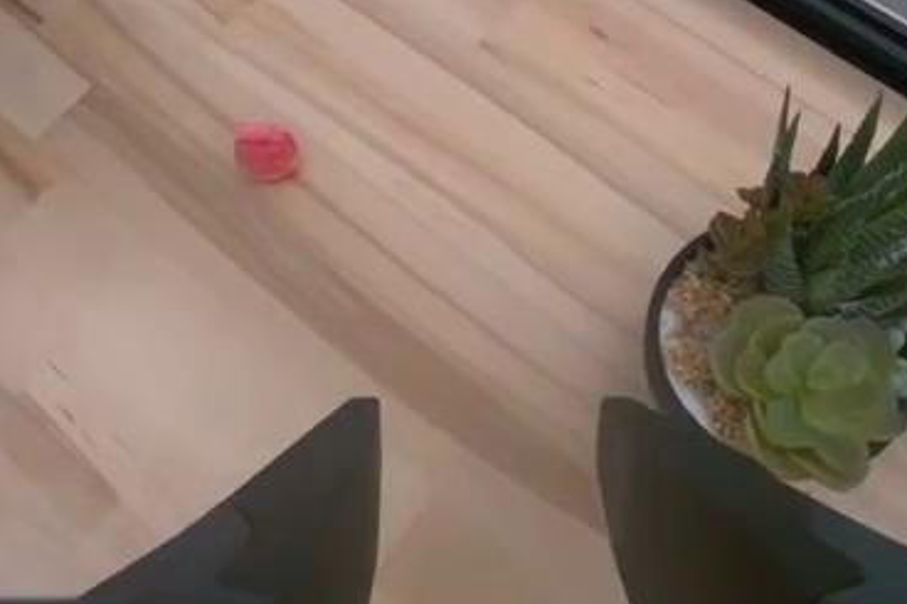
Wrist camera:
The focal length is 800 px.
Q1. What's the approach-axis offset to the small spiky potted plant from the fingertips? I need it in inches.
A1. 6.6 in

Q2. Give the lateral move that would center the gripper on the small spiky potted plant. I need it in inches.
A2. 4.9 in right

